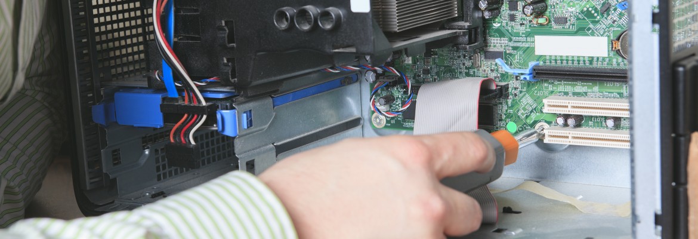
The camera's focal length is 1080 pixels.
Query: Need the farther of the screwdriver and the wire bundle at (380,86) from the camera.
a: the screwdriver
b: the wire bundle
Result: b
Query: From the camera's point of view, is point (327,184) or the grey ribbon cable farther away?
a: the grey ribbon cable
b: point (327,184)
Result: a
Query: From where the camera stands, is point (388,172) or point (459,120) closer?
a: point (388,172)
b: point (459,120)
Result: a
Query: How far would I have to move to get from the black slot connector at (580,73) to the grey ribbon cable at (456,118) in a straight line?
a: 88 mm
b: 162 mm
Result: a
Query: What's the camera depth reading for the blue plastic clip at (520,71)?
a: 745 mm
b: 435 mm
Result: a
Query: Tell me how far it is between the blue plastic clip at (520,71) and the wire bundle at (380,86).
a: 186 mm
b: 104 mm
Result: b
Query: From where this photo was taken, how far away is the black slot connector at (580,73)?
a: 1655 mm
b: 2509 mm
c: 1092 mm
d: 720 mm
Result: d
